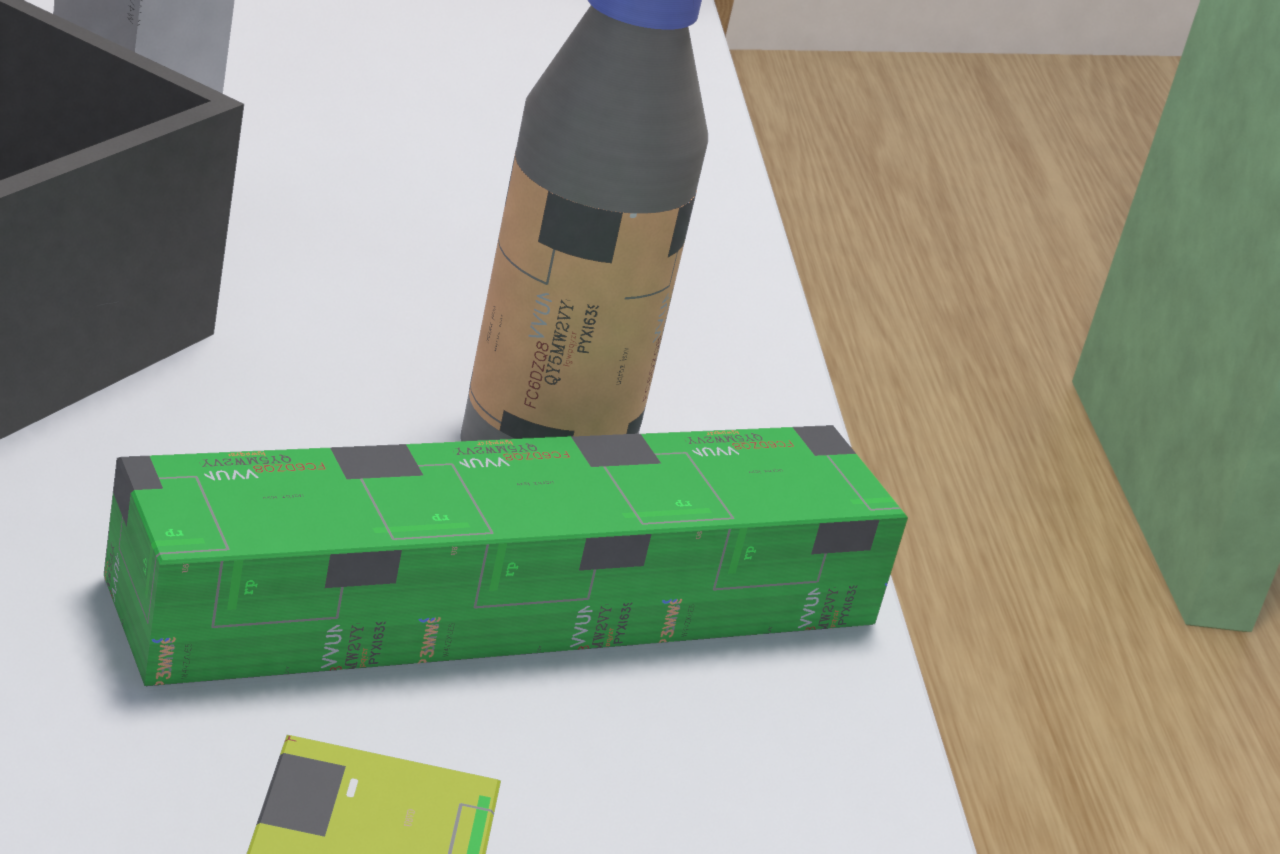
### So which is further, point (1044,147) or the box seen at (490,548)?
point (1044,147)

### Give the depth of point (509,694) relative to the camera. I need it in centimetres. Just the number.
61.4

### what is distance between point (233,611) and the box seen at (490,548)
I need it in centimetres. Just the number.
6.4

